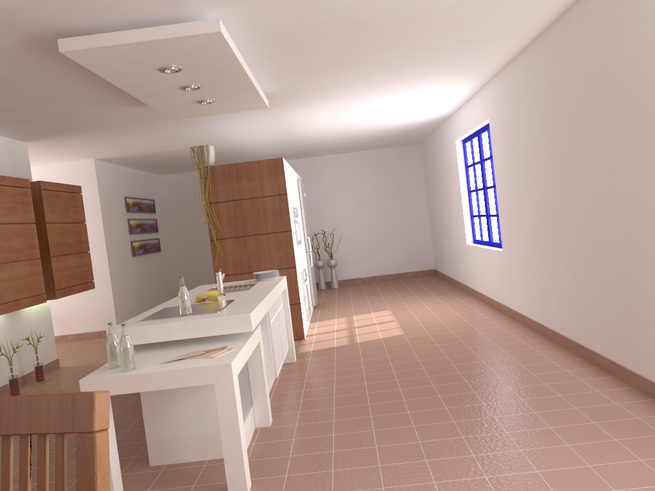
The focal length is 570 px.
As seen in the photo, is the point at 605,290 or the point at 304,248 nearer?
the point at 605,290

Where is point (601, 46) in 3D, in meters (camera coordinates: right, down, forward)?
(1.68, -1.22, 3.48)

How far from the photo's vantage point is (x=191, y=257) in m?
10.9

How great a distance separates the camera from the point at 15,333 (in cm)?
557

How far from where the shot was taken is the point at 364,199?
35.5 ft

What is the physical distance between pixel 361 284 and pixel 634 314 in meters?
7.24

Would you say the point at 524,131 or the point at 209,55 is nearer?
the point at 209,55

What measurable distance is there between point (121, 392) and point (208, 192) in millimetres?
3687

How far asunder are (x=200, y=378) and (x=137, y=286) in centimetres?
672

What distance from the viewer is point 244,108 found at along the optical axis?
5119mm

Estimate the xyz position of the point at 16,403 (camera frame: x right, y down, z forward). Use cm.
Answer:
(-46, 23, 84)

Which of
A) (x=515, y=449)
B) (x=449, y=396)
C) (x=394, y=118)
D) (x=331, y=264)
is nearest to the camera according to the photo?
(x=515, y=449)

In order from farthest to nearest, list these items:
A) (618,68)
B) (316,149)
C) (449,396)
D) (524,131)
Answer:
(316,149) → (524,131) → (449,396) → (618,68)

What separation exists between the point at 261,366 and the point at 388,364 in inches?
59.9

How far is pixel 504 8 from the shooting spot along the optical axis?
370 cm

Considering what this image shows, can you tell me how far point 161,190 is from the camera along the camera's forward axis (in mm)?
10796

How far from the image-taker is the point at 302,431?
11.4 ft

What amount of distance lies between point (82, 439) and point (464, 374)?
376 centimetres

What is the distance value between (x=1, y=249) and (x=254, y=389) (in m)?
2.80

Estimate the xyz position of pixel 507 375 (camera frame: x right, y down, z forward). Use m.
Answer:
(1.30, 0.94, 4.09)

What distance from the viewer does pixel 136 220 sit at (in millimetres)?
9248

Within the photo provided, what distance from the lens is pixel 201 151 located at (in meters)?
6.07

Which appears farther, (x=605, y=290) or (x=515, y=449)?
(x=605, y=290)
